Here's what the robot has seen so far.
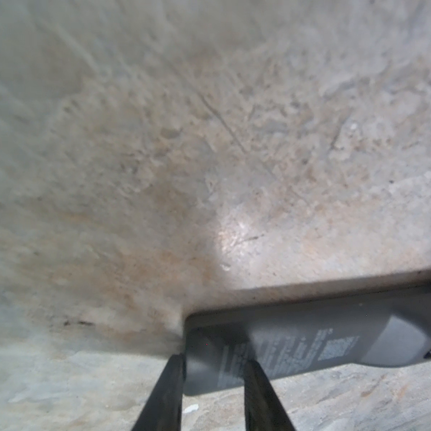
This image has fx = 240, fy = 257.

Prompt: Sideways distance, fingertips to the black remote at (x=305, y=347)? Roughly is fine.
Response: 4 cm right, approximately.

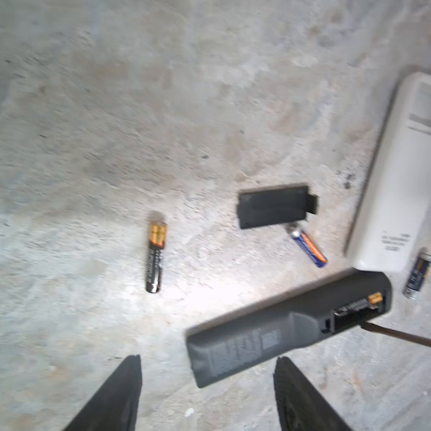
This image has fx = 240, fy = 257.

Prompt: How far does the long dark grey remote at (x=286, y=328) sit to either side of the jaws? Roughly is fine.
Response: About 6 cm right.

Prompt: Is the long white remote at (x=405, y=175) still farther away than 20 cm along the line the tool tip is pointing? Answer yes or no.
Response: no

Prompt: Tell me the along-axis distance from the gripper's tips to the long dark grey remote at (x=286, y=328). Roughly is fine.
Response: Looks like 8 cm.

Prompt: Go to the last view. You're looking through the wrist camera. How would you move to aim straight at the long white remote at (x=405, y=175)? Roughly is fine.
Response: 15 cm right and 4 cm up, then it's aligned.

